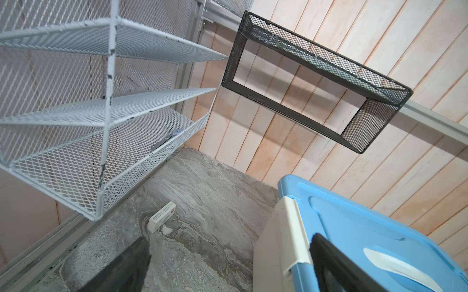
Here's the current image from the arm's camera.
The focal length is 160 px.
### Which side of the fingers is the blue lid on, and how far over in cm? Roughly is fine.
right: 20

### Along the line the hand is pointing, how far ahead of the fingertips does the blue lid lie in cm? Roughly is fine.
12

